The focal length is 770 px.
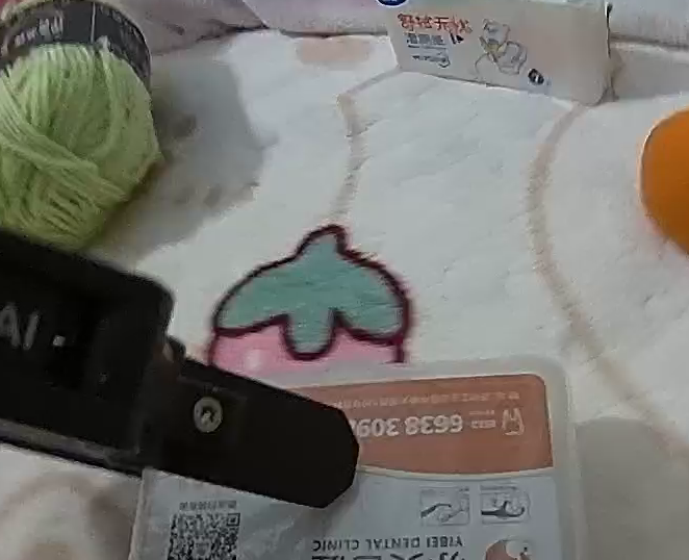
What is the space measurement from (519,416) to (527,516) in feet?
0.065

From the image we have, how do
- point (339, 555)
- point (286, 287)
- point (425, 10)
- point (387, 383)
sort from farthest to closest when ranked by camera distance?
1. point (425, 10)
2. point (286, 287)
3. point (387, 383)
4. point (339, 555)

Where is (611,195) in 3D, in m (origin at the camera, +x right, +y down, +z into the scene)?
(0.076, -0.026, 0.215)

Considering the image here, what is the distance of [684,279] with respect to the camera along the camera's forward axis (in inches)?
7.45

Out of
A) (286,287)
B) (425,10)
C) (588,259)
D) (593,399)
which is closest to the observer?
(593,399)

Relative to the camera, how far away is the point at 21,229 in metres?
0.247

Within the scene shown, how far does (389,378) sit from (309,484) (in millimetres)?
29

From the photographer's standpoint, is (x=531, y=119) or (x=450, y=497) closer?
(x=450, y=497)

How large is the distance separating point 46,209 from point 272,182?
77mm

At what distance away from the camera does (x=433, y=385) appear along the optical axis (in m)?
0.142

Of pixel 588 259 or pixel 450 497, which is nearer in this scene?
pixel 450 497

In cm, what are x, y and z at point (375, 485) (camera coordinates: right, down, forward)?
(0.5, 3.5, 13.0)

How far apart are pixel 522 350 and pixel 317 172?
0.102 meters

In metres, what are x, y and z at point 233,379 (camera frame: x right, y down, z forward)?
(-0.016, 0.015, 0.114)

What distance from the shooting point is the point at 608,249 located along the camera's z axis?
20.2 cm

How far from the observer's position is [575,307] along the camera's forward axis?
0.193 metres

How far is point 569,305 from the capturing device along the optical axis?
193 millimetres

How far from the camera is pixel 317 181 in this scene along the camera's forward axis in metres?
0.253

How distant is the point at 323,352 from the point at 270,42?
0.172 meters

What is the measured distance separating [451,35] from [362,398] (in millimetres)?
160

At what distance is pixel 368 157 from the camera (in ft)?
0.832

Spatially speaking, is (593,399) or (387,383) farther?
(593,399)

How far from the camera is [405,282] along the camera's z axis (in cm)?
21.2
